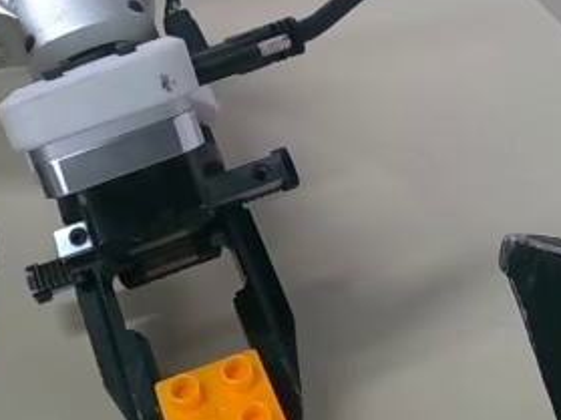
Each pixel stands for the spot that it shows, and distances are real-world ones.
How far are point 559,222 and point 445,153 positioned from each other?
5.0 cm

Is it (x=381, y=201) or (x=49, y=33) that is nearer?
(x=49, y=33)

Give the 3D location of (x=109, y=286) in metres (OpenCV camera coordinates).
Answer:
(-0.050, 0.023, 0.234)

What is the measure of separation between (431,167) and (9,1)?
17.4cm

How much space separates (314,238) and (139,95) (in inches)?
4.21

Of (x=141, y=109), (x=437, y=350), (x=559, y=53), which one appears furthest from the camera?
(x=559, y=53)

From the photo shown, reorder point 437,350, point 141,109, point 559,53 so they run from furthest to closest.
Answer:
point 559,53, point 437,350, point 141,109

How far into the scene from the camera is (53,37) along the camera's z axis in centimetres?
23.1

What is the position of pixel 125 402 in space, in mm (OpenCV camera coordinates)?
(-43, 54, 224)

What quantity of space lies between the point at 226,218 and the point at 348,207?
79mm

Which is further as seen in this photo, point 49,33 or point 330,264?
point 330,264

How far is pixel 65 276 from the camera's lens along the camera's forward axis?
0.777 ft

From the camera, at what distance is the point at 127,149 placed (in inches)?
8.47

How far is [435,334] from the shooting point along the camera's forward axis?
27.8 cm

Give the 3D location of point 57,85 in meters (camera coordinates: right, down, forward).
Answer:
(-0.060, -0.034, 0.211)

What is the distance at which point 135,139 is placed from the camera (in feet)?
0.707

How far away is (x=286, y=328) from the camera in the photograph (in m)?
0.243

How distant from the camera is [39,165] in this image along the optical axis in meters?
0.216

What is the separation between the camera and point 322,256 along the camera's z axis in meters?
0.294

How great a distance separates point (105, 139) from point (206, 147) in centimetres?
3.0

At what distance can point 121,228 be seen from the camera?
0.225 metres

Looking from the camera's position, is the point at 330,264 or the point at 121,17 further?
the point at 330,264

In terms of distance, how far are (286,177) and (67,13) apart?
0.270 feet
